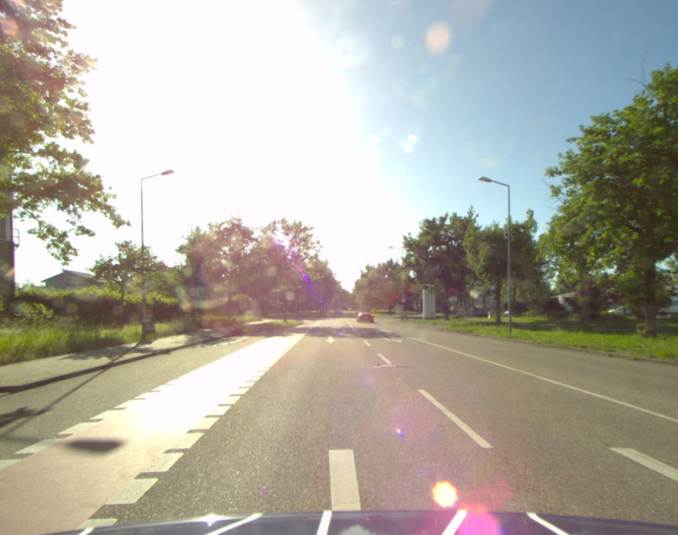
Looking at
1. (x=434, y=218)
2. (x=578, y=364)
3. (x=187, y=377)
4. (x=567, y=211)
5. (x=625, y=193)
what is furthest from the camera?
(x=434, y=218)

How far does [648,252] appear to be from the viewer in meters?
15.7

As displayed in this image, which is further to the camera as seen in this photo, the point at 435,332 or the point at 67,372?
the point at 435,332

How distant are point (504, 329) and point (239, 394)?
21.6 meters

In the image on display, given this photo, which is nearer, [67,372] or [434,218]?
[67,372]

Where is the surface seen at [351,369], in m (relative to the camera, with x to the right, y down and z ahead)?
(0.32, 2.78, 10.50)

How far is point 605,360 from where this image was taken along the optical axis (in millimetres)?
12973

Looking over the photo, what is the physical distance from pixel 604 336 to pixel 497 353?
747cm

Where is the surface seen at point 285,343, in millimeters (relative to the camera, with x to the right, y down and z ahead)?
(-2658, 3758, 19061)

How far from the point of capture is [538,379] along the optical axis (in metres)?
9.21

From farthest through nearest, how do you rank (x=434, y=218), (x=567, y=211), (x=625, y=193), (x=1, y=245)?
1. (x=434, y=218)
2. (x=1, y=245)
3. (x=567, y=211)
4. (x=625, y=193)

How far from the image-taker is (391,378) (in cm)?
893

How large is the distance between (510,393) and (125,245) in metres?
21.8

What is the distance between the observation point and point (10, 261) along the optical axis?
2473 centimetres

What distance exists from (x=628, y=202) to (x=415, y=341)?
9.84 m

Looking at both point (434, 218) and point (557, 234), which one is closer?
point (557, 234)

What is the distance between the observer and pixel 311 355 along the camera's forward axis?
13873 mm

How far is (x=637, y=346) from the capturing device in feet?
46.2

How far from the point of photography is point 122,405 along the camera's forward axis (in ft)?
23.2

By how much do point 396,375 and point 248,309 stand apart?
5990 centimetres

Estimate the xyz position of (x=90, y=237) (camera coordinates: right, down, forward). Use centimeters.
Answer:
(-877, -102, 1394)

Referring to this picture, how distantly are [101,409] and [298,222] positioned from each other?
35.2 metres

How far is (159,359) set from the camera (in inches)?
549
